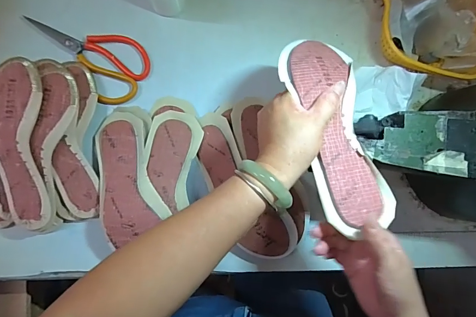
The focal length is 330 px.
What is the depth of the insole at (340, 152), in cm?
36.8
